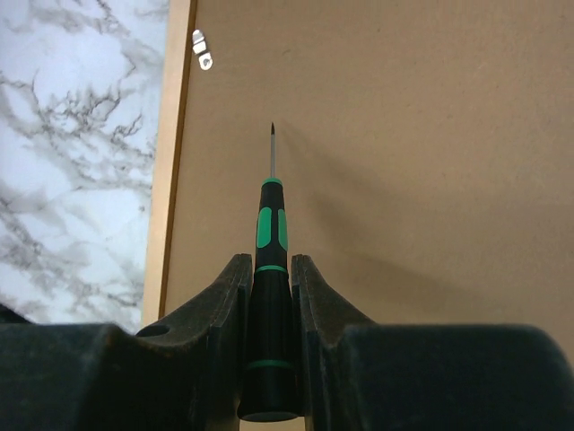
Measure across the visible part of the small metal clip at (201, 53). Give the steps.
Physical span ≈ 2.7 cm
Edge pixels: (194, 31), (207, 69)
Apparent span = sqrt((207 - 194)^2 + (69 - 31)^2) = 40 px
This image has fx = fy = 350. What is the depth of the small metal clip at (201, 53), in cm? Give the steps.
Depth = focal length * physical span / apparent span = 350 * 2.7 / 40 = 23.6 cm
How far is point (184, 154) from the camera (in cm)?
24.5
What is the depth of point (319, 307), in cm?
8.8
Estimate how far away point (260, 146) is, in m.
0.223
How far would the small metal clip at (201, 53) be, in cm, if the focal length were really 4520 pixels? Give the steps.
Depth = focal length * physical span / apparent span = 4520 * 2.7 / 40 = 305.1 cm
